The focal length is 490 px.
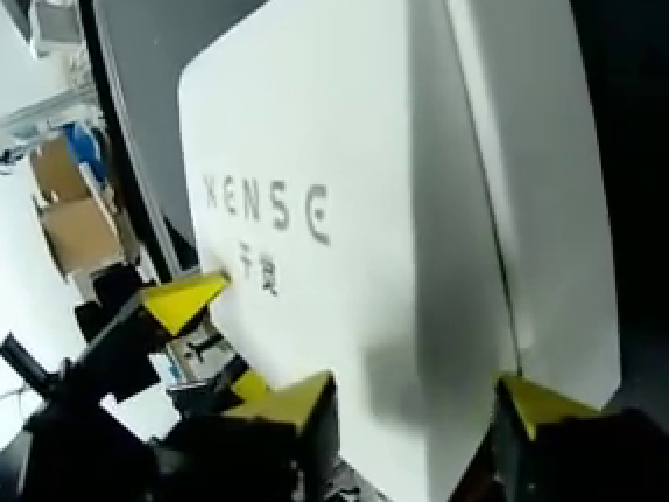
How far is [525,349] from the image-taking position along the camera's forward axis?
4.36 inches

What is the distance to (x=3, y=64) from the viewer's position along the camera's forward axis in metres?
2.31

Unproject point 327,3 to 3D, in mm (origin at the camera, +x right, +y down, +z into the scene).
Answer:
(-3, -59, 108)

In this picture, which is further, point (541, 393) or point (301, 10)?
point (301, 10)

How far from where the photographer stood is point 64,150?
1.61 m

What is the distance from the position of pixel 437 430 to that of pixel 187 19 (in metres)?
0.33

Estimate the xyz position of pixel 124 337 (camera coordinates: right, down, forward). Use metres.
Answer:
(-0.111, 0.047, 0.239)

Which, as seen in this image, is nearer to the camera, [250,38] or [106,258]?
[250,38]

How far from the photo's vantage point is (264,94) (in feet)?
0.48

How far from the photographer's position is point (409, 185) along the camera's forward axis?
0.10 metres

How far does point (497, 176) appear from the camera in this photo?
0.320 feet

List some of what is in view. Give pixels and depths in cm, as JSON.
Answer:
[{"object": "folded white box", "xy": [378, 178], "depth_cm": 10.5}]

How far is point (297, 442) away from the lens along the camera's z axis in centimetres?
8.2

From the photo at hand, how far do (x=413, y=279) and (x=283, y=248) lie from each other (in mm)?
61

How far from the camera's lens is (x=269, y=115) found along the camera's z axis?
0.14 meters

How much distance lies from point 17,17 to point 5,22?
22.3 centimetres

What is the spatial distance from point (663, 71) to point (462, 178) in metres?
0.05
